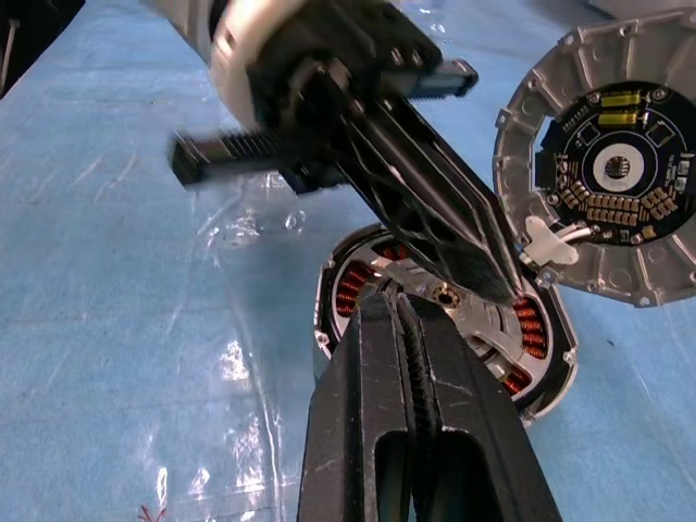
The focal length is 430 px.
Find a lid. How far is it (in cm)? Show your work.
Pixel: (595, 157)
Opposite edges: (594, 26), (594, 291)
Size in pixels = 291 - 26 = 265 px
Actual size ≈ 8.5 cm
Depth = focal length * actual size / size in pixels = 430 * 8.5 / 265 = 13.8 cm
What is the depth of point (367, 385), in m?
0.067
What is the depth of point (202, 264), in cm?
20.5
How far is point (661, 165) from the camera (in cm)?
12.5
